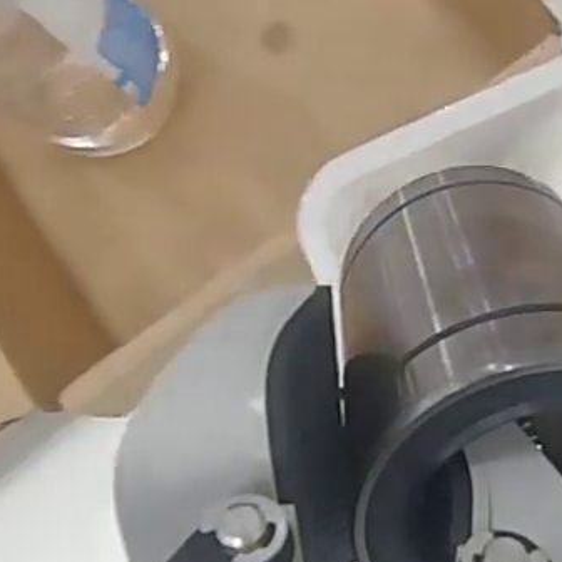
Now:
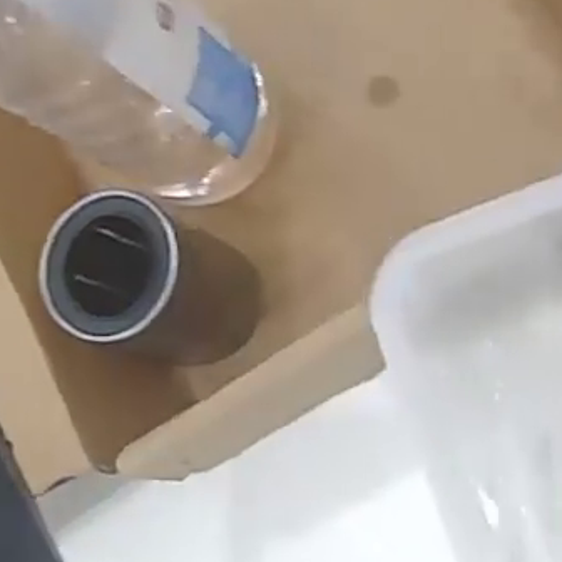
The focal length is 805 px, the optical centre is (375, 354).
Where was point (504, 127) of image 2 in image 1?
[393, 67]
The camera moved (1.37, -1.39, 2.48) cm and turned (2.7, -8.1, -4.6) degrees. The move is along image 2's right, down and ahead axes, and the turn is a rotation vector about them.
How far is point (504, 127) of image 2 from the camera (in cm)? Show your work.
In image 1: (393, 67)
Lens distortion: small
Corrected for the turn = (393, 67) rotated by (-2.7, 8.1, 4.6) degrees = (528, 112)
Shift in x = 528 − 504 = 24 px
Pixels from centre = 528 − 375 = 153 px
Depth = (focal length × move right − pixels from centre × move ahead) ÷ shift = (805 × 1.37 − 153 × 2.48) ÷ 24 = (1102.85 − 379.44) ÷ 24 = 723.41 ÷ 24 = 30.1 cm
